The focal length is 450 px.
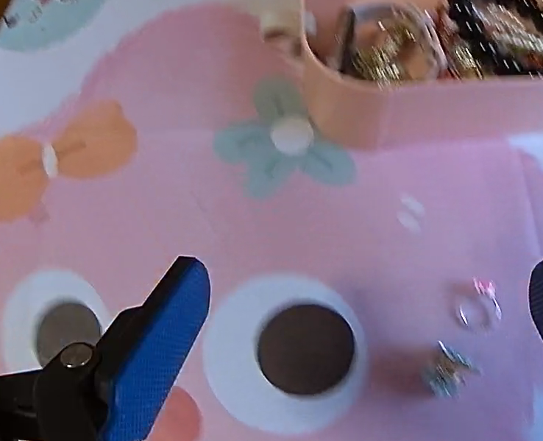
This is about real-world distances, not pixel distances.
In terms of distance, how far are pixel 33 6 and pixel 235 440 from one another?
32.7 cm

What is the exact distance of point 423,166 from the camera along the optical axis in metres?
0.209

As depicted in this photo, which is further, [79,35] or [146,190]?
[79,35]

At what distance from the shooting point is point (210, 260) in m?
0.205

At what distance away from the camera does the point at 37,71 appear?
0.872 feet

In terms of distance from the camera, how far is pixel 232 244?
207 mm

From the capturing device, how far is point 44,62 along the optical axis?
26.8 cm

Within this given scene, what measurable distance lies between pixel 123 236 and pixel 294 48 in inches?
5.53

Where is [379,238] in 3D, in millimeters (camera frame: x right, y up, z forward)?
(48, -8, 199)

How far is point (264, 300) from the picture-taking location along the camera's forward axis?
0.195 meters

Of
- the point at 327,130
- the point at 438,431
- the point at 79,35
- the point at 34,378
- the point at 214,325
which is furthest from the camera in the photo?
the point at 79,35

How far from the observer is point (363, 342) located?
0.601 ft

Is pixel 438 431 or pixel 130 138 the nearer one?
pixel 438 431

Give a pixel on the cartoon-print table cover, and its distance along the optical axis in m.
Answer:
[440, 203], 0.201 m

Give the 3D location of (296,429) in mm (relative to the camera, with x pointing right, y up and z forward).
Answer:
(6, -86, 173)

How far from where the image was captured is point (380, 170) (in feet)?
0.692

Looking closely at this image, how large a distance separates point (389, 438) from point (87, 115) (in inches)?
8.91

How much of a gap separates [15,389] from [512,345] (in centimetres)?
18.2
